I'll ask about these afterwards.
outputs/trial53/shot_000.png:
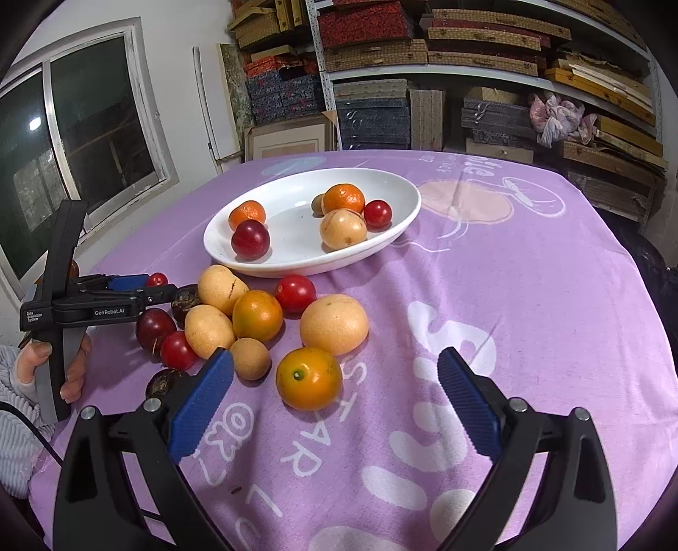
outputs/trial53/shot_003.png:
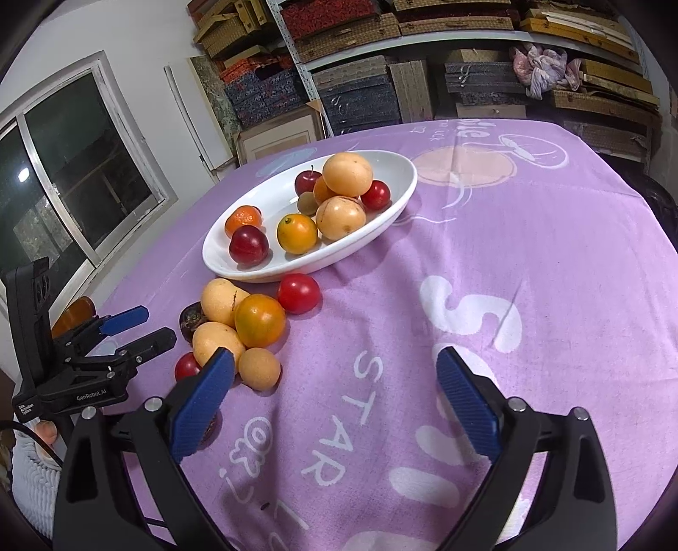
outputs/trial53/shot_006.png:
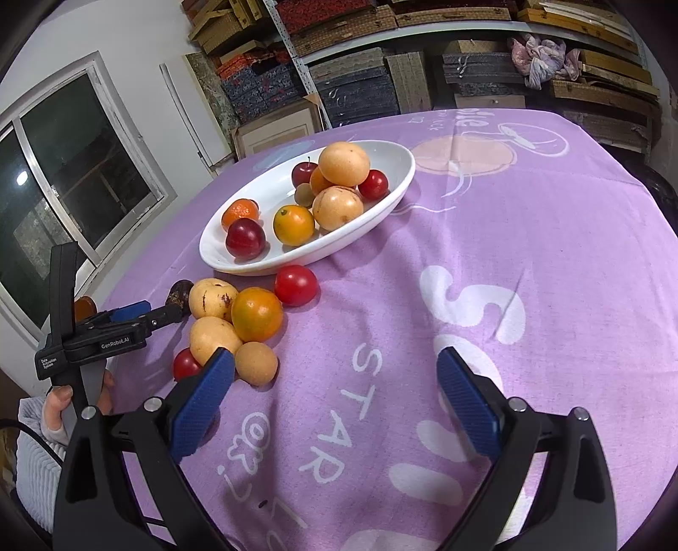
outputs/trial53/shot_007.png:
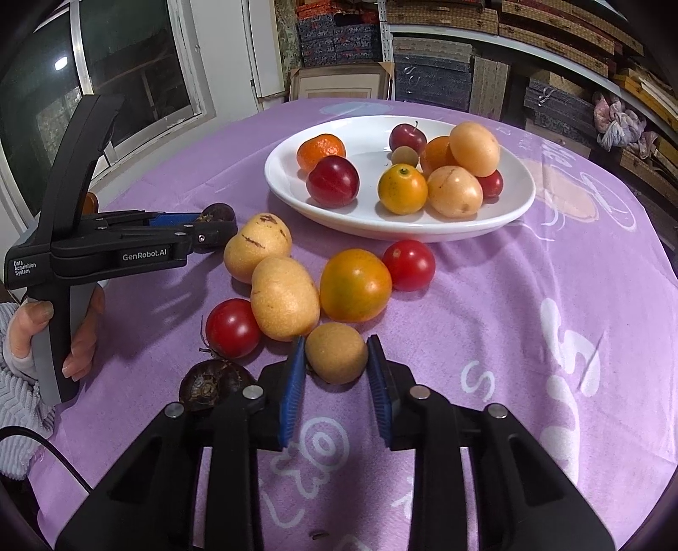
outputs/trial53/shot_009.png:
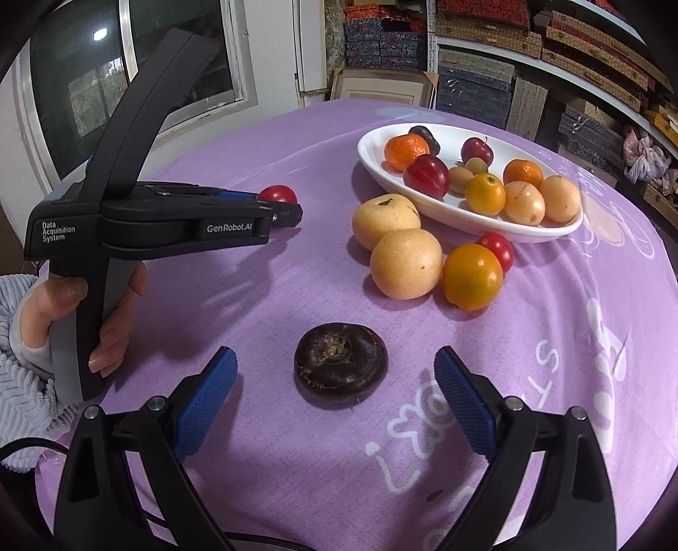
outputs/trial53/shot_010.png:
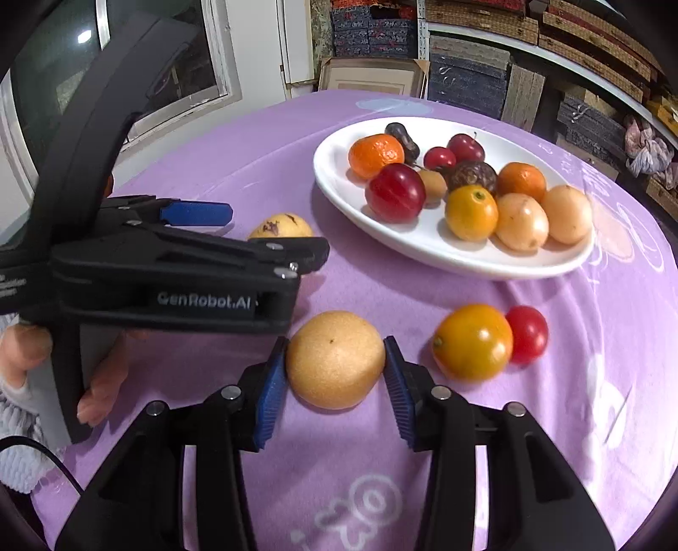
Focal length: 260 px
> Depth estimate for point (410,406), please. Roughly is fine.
That's 7 cm.
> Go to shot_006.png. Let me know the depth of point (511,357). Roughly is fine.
Around 12 cm.
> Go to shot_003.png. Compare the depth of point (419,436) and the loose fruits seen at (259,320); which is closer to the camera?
Point (419,436) is nearer.
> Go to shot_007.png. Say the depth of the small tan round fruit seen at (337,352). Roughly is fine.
Roughly 11 cm.
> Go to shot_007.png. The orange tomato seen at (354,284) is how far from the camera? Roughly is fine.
It's about 12 cm away.
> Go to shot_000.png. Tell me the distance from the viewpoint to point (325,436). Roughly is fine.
About 13 cm.
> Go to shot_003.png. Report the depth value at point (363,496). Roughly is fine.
Approximately 10 cm.
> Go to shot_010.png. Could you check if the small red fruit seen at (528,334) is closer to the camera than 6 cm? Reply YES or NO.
NO
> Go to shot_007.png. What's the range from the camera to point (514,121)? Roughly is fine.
About 88 cm.
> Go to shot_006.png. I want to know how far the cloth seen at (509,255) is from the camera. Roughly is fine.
Depth: 16 cm.
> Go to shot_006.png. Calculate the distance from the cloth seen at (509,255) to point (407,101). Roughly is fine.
Just about 125 cm.
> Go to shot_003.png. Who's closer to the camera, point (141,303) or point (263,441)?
Point (263,441) is in front.
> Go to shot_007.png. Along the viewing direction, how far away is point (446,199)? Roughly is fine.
Roughly 17 cm.
